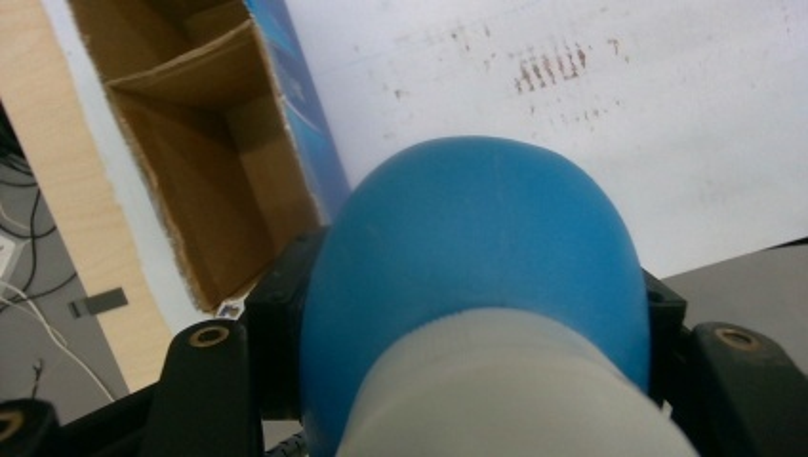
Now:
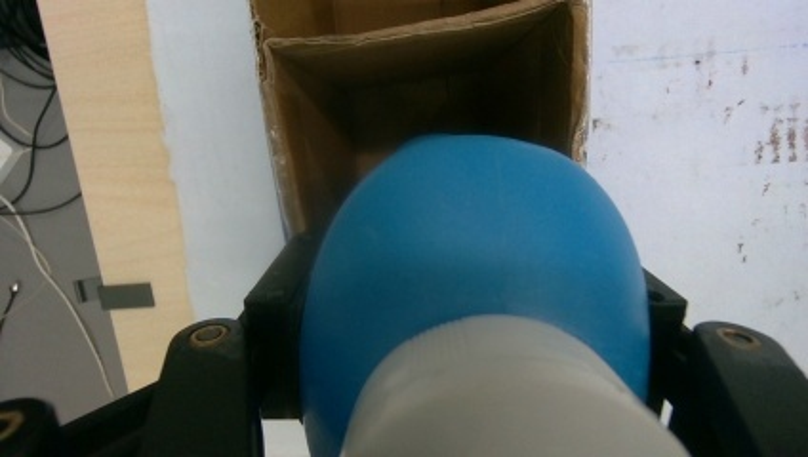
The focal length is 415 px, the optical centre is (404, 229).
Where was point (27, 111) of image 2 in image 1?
[22, 207]
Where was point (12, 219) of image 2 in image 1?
[25, 305]
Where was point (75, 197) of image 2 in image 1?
[75, 272]
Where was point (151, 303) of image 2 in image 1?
[125, 302]
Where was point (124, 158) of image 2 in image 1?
[84, 199]
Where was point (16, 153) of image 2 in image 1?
[18, 246]
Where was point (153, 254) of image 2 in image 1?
[118, 264]
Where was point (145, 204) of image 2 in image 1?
[105, 228]
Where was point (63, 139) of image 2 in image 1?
[56, 225]
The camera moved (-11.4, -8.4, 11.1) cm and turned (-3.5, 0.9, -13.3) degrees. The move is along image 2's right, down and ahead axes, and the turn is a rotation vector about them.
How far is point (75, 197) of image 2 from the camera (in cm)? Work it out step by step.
In image 1: (75, 272)
Lens distortion: small
Corrected for the turn = (75, 272) rotated by (3.5, -0.9, 13.3) degrees = (66, 169)
Parallax in y = 169 - 197 = -28 px
Pixels from centre = 169 - 229 = -60 px
Depth = (focal length * move down - pixels from centre * move ahead) / parallax = (415 * (-8.4) - (-60) * 11.1) / (-28) = (-3486 - (-666)) / (-28) = -2820 / (-28) = 100.7 cm
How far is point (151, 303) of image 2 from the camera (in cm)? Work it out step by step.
In image 1: (125, 302)
Lens distortion: small
Corrected for the turn = (125, 302) rotated by (3.5, -0.9, 13.3) degrees = (110, 210)
Parallax in y = 210 - 303 = -93 px
Pixels from centre = 210 - 229 = -19 px
Depth = (focal length * move down - pixels from centre * move ahead) / parallax = (415 * (-8.4) - (-19) * 11.1) / (-93) = (-3486 - (-210.9)) / (-93) = -3275.1 / (-93) = 35.2 cm
